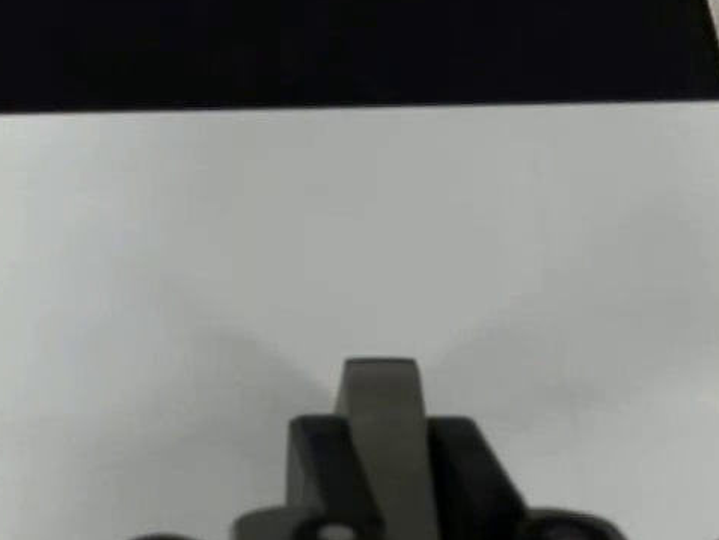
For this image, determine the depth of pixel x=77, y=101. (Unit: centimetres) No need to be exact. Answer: 39 centimetres
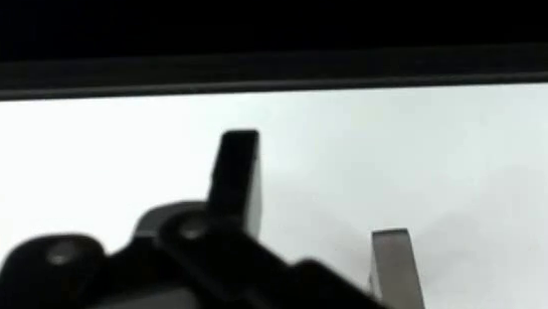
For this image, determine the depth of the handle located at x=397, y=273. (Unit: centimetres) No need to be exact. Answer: 21 centimetres
